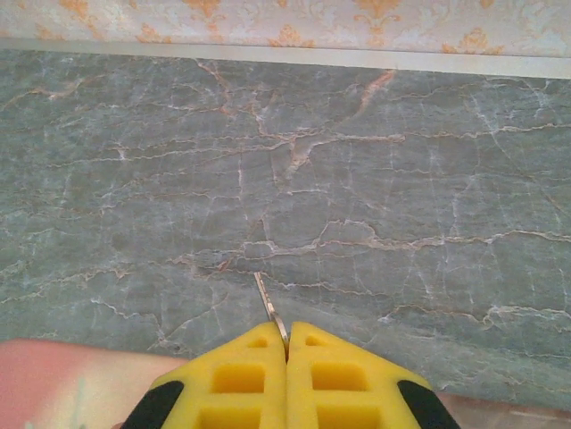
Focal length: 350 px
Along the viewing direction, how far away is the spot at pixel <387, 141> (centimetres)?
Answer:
About 22.1 cm from the camera.
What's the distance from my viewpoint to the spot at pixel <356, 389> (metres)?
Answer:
Roughly 0.071 m.
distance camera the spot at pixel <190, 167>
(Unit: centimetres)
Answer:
Approximately 24.5 cm.
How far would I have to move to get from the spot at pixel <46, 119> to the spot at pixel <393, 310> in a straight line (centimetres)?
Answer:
Straight line: 32.0 cm.
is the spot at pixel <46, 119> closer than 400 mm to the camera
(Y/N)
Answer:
Y
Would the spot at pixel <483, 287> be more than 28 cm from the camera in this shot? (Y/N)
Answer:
N
